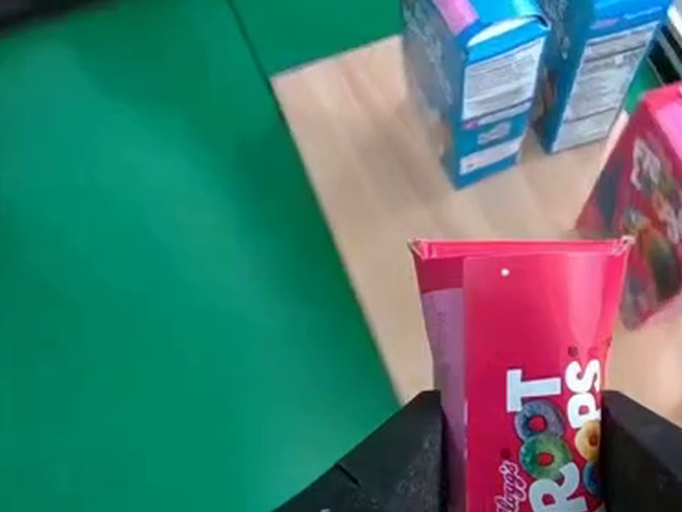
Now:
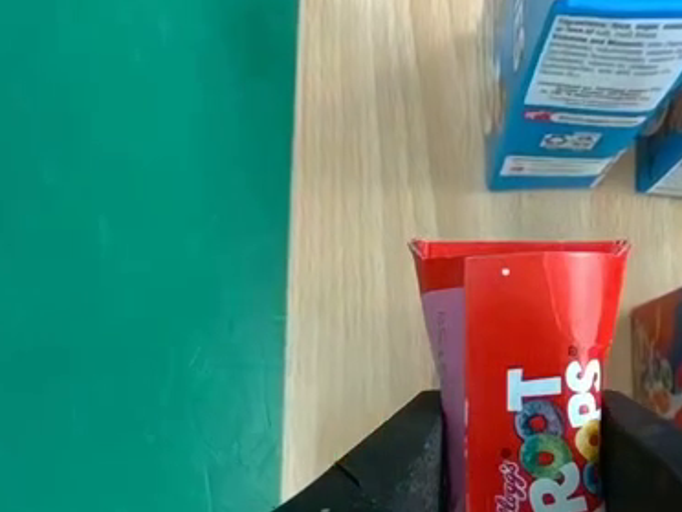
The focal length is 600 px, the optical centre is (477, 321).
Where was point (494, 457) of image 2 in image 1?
moved
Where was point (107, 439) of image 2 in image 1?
[273, 457]
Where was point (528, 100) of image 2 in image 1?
[464, 117]
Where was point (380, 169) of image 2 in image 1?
[384, 205]
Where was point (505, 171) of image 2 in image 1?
[463, 170]
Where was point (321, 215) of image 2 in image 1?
[361, 246]
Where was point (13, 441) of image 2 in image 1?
[212, 484]
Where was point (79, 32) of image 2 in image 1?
[144, 207]
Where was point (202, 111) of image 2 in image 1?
[245, 224]
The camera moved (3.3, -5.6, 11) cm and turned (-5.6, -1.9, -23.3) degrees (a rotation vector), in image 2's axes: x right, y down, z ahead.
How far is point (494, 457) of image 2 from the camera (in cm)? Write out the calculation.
Match in image 1: it moved, so can't triangulate
Depth by eye ≈ 9.2 cm
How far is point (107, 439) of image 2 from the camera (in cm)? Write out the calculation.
Match in image 1: (273, 457)
Lens distortion: small
With the camera's turn undone = (273, 457) rotated by (5.6, 1.9, 23.3) degrees = (272, 312)
Disparity in x = 272 - 107 = 165 px
Pixels from centre = 272 - 477 = -205 px
Depth = (focal length · move right - pixels from centre · move ahead) / disparity = (600 · 3.3 - (-205) · 11) / 165 = (1980 - (-2255)) / 165 = 4235 / 165 = 25.7 cm
